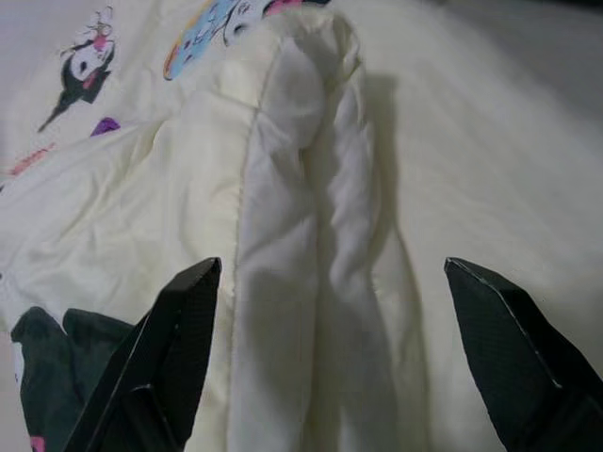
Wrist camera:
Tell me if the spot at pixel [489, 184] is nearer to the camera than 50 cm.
yes
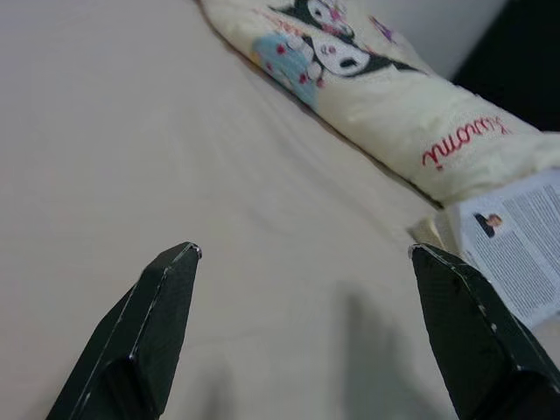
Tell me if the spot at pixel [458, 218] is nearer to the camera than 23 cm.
no
